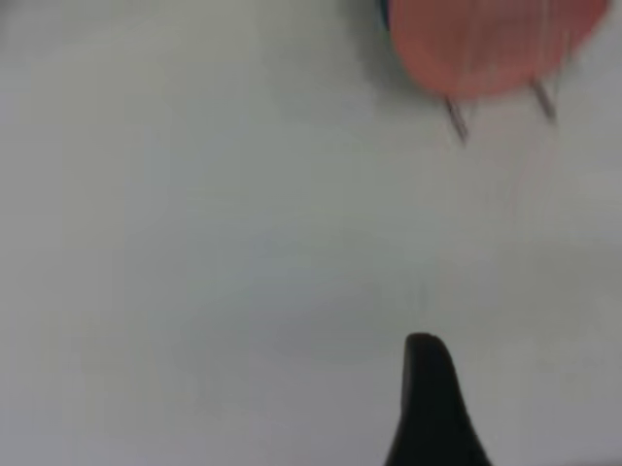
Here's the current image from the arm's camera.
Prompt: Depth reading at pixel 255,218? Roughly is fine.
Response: ~0.53 m.

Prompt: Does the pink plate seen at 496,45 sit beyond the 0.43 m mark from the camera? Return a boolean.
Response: True

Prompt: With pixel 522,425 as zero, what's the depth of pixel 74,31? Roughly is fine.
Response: ~0.24 m.

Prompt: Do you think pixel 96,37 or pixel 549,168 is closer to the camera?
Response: Pixel 549,168.

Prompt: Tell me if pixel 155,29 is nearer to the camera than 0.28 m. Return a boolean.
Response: False

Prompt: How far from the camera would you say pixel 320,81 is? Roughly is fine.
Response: ~0.60 m.

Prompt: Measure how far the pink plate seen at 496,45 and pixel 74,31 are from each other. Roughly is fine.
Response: ~0.45 m.

